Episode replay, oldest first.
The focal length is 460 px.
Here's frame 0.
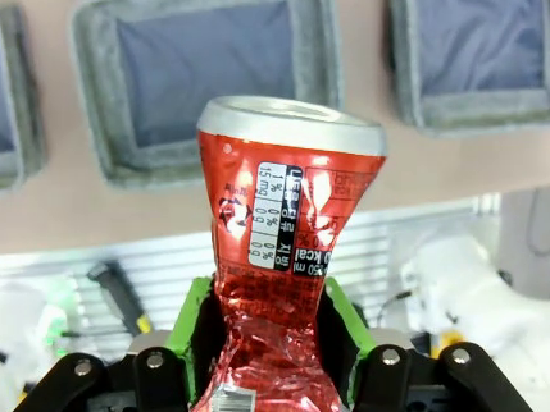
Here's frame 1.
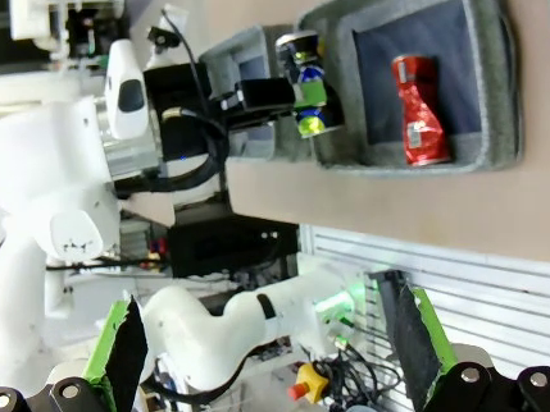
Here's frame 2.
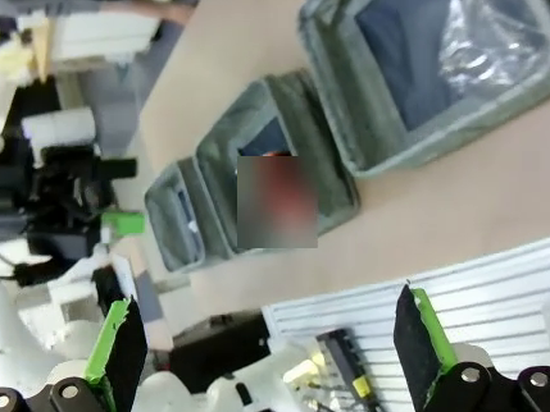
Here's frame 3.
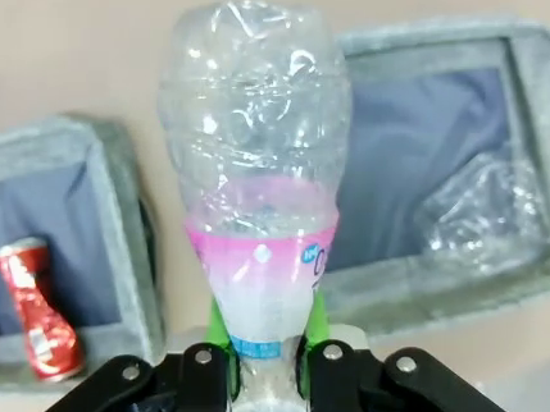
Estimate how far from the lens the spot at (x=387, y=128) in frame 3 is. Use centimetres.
Roughly 39.5 centimetres.
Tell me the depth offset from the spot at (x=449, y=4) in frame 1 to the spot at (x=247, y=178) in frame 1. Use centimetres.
Roughly 52.6 centimetres.
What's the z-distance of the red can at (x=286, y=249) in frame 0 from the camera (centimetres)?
Roughly 11.6 centimetres.
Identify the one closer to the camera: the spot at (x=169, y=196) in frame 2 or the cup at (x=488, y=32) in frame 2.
The cup at (x=488, y=32) in frame 2.
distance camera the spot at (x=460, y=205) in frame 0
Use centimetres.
Roughly 84.3 centimetres.
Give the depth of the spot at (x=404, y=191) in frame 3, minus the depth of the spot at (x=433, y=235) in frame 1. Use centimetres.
-17.5 centimetres.
